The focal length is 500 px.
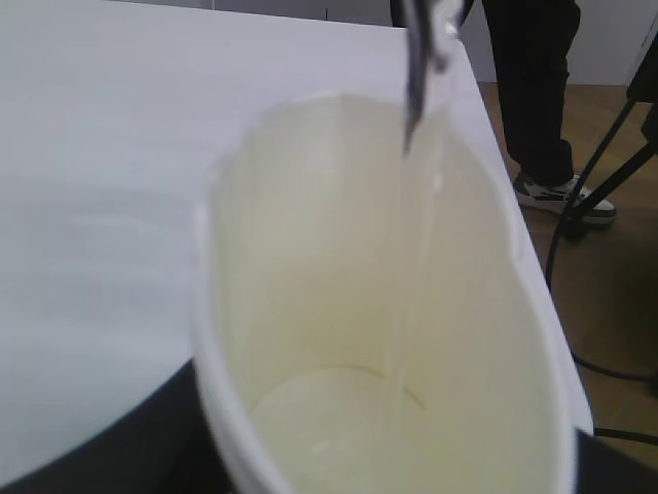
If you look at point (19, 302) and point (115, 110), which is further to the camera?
point (115, 110)

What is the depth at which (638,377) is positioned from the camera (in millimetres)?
950

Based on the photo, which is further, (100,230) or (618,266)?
(618,266)

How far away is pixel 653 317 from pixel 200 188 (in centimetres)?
109.3

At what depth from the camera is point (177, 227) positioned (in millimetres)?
259

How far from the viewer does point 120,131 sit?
12.54 inches

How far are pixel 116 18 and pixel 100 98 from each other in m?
0.139

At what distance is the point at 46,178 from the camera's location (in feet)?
0.922

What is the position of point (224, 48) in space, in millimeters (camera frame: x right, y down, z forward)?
(-85, -148, 415)

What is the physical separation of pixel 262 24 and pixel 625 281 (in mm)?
1027

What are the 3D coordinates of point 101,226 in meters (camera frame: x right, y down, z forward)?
(-0.115, -0.002, 0.256)

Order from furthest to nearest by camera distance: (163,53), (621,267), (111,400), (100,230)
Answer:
(621,267), (163,53), (100,230), (111,400)

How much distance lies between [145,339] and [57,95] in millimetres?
220

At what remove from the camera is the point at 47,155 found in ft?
0.970

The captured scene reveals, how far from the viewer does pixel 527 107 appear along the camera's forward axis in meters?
1.070

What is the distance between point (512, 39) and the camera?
978 mm

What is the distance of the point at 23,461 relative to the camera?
17.2 cm
